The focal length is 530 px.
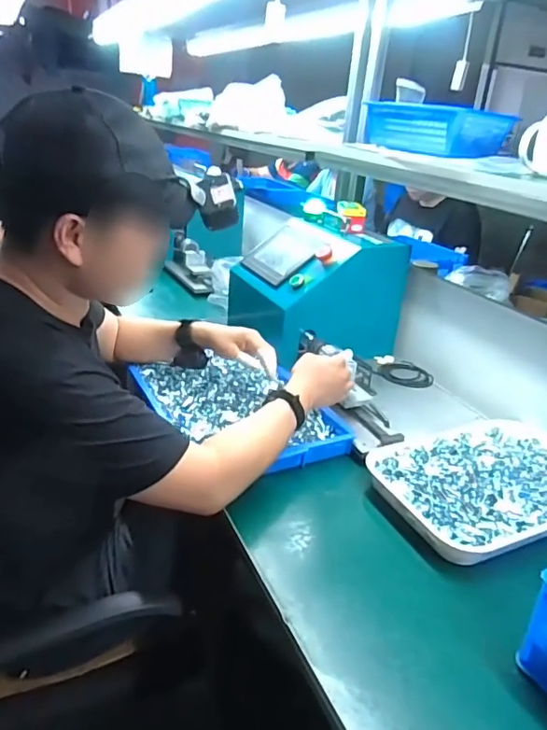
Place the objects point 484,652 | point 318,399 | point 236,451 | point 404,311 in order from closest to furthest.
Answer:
point 484,652 → point 236,451 → point 318,399 → point 404,311

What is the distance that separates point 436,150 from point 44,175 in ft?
2.659

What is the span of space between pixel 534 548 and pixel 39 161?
79.1 centimetres

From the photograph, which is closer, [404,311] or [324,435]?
[324,435]

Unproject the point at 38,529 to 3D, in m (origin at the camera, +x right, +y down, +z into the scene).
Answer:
(-0.345, 0.242, 0.784)

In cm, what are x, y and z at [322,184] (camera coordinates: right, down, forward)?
(24.8, -91.5, 270.0)

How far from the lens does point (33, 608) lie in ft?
2.485

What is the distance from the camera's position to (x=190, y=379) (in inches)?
40.86

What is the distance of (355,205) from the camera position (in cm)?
119.2

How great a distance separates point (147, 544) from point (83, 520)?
0.353 feet

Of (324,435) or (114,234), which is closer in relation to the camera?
(114,234)

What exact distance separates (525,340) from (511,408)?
0.134m

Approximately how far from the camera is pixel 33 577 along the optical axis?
2.522 feet

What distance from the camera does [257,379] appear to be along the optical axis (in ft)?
3.500

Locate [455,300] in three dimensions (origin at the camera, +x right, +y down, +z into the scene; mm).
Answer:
(367, -130, 1072)

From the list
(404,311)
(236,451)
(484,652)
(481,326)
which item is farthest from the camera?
(404,311)

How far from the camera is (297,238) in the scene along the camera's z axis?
1.193 metres

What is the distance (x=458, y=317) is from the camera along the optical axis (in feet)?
3.530

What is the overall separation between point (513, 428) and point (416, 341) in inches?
10.69

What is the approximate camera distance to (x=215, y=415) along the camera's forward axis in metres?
0.937

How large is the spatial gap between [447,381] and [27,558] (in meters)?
0.836

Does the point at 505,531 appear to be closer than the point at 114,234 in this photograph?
No

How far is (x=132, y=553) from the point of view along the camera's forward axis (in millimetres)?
835
